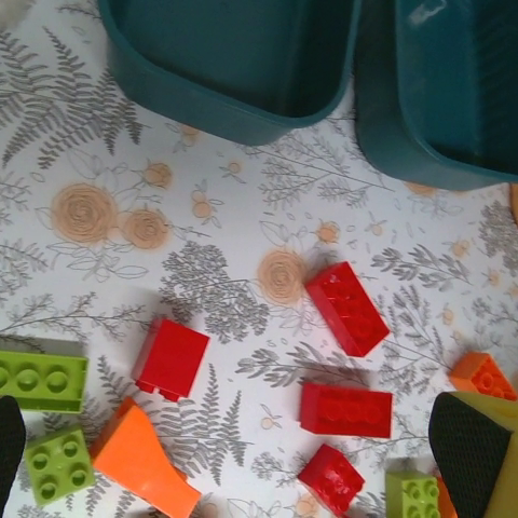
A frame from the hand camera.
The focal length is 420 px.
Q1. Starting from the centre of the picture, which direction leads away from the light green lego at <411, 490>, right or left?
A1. left

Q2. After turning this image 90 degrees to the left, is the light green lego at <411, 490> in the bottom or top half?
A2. top

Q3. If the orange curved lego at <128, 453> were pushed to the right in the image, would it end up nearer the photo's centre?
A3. yes

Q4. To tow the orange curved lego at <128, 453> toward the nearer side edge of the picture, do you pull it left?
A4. yes

